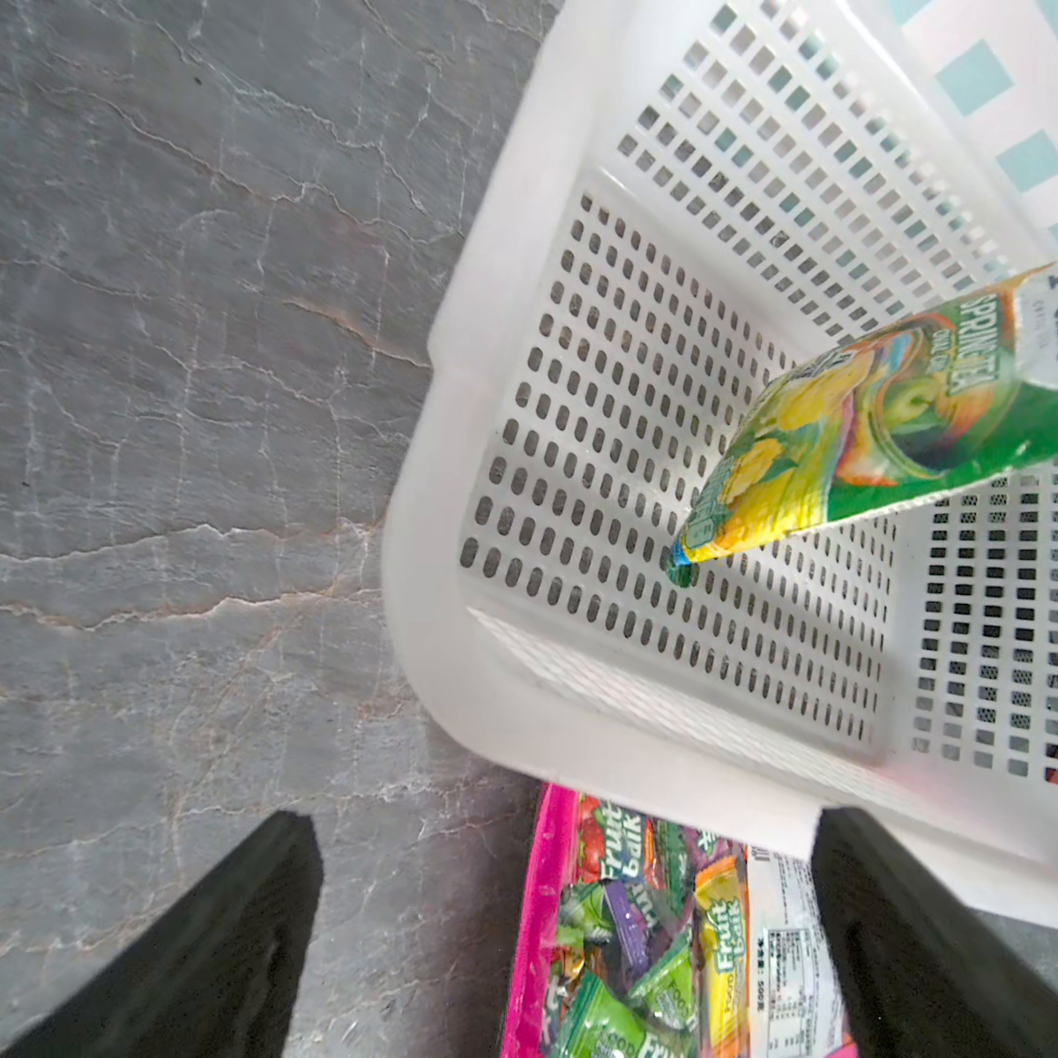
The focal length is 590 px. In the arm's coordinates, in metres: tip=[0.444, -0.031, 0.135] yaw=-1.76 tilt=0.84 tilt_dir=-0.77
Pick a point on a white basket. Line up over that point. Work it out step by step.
White basket: pixel (740, 196)
Going straight down, the gripper lands at: (369, 743)
Offset right in the image ≈ 0.136 m
Offset up in the image ≈ 0.212 m
Image right, in the arm's axes = (cos(yaw), sin(yaw)) = (cos(-1.76), sin(-1.76)) = (-0.188, -0.982)
Image up, in the arm's axes = (-sin(yaw), cos(yaw)) = (0.982, -0.188)
Move = offset right × image right + offset up × image up = 0.136 × (-0.188, -0.982) + 0.212 × (0.982, -0.188) = (0.183, -0.173) m
Target = tip + move = (0.444, -0.031) + (0.183, -0.173) = (0.627, -0.204) m
Length of the move = √(0.183² + (-0.173)²) = 0.252 m
Lined up before the move (within 0.02 m)? 0.252 ≥ 0.02, so no
